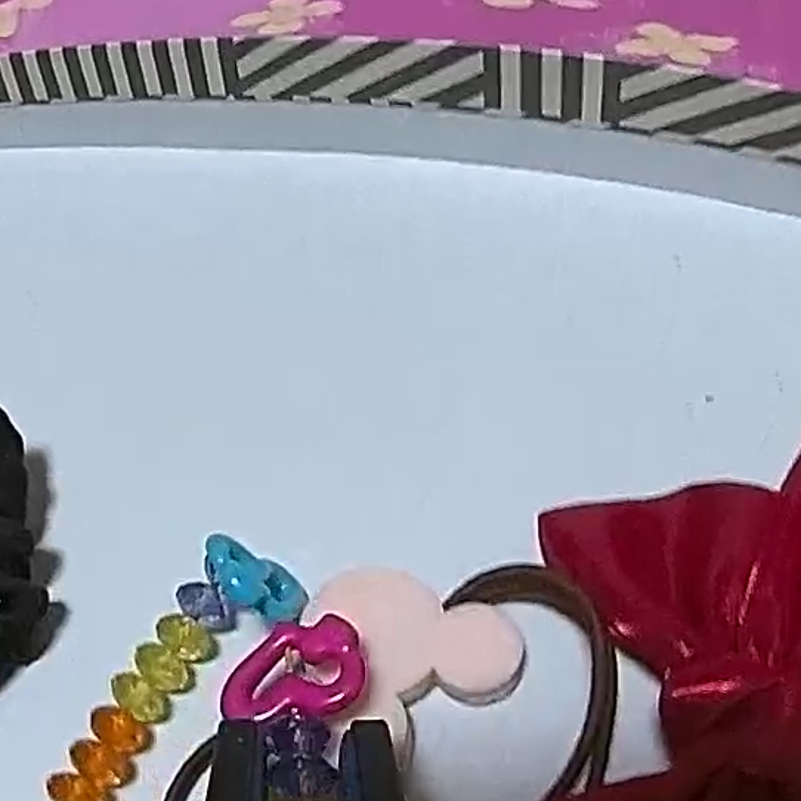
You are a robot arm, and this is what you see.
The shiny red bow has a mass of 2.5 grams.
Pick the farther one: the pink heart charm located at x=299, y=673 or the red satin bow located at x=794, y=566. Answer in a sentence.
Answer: Of the two, the pink heart charm located at x=299, y=673 and the red satin bow located at x=794, y=566, the farther is the pink heart charm.
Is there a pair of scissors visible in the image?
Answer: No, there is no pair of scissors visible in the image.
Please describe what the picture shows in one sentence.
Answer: The picture shows a gripper near colourful beads, a pale pink rounded ornament on a brown band, a shiny red bow and a partly visible black item, all on a white surface with a patterned pink border behind.
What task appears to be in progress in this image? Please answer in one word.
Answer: Grasping
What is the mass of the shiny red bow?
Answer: The mass of the shiny red bow is 2.5 grams.
